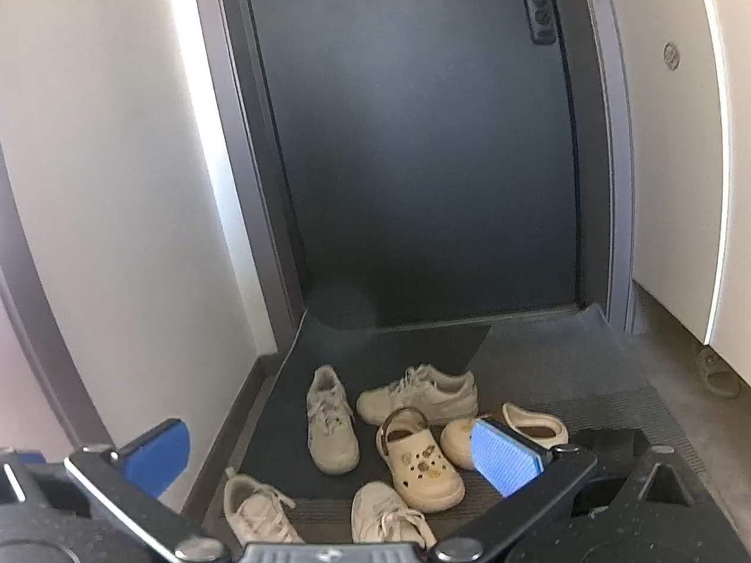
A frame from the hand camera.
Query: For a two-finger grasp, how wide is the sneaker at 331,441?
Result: approx. 9.5 cm
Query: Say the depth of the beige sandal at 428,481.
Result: approx. 75.1 cm
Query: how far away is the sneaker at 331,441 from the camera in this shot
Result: approx. 90.8 cm
